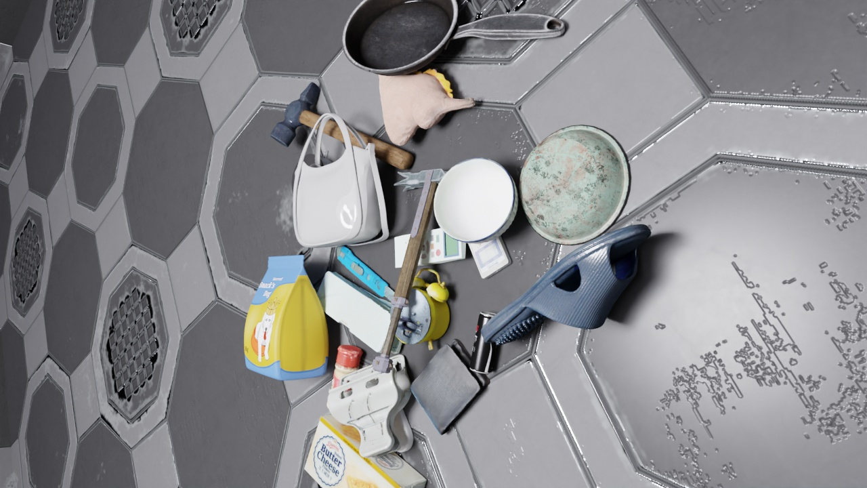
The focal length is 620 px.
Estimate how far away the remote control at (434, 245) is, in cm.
94.9
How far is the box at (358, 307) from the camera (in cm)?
102.8
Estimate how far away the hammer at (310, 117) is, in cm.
108.6
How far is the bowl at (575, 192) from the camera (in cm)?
79.6
